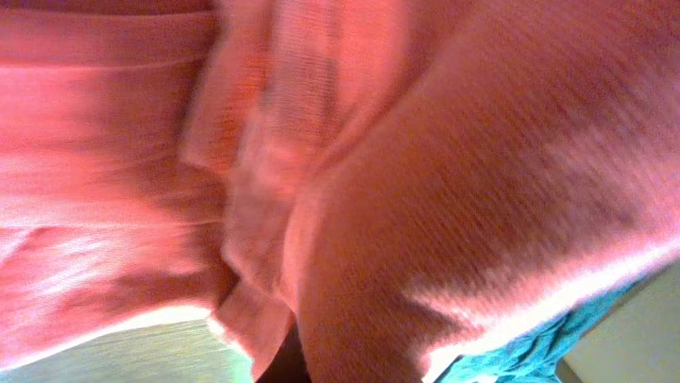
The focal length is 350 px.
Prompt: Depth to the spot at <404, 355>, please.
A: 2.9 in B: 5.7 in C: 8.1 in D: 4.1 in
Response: A

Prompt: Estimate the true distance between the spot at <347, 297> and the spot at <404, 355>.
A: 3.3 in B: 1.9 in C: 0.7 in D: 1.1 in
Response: C

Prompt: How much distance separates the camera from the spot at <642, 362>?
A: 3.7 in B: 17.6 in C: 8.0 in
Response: B

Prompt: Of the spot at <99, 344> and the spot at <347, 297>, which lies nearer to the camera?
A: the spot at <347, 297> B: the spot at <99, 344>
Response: A

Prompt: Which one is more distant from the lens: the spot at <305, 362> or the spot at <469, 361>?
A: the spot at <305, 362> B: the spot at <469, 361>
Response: B

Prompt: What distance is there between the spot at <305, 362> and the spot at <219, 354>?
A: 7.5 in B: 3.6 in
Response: A

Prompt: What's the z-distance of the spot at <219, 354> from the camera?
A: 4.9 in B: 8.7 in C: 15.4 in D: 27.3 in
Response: B

